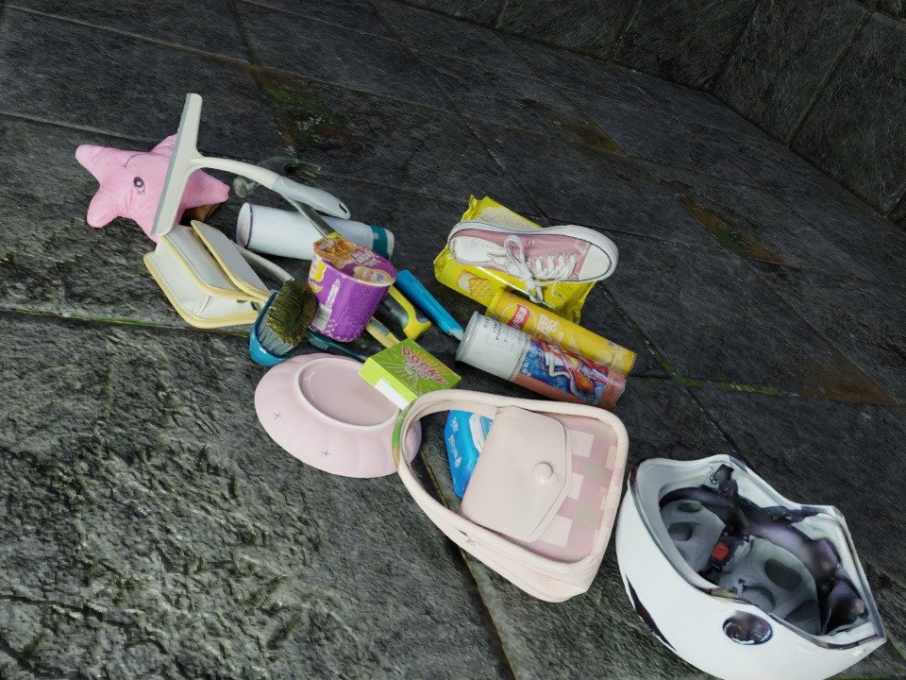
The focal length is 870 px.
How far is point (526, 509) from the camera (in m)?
0.821
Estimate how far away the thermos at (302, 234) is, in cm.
123.4
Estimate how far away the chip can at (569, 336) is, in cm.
121.2
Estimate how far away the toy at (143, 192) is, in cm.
116.2
